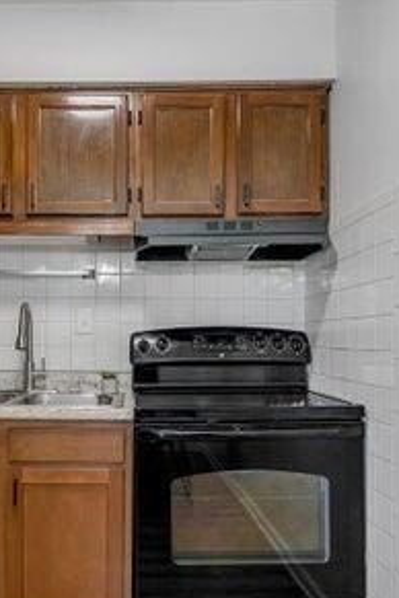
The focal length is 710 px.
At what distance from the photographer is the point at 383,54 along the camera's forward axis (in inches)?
91.9

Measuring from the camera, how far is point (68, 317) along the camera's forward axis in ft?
10.0

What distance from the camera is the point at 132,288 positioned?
3.10m

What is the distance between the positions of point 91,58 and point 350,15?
999mm

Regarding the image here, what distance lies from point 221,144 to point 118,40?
0.59 meters

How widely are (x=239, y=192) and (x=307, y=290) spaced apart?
0.60 meters

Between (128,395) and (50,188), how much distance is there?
0.91 meters

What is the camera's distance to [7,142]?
274 centimetres

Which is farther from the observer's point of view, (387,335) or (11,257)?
(11,257)

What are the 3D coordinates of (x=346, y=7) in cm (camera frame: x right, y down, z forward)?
(55, -111, 276)

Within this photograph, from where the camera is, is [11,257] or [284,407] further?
[11,257]

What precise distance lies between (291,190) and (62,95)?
0.98 meters

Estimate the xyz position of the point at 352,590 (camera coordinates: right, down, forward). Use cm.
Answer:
(50, 97, 243)

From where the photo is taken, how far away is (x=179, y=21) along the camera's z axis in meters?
2.85

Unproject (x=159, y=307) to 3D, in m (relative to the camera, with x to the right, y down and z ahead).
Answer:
(-0.18, 0.03, 3.11)

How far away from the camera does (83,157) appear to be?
109 inches

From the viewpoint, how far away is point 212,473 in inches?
94.1

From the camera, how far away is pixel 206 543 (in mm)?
2387

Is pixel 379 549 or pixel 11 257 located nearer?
pixel 379 549

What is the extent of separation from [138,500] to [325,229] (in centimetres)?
126

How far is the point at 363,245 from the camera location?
251 centimetres
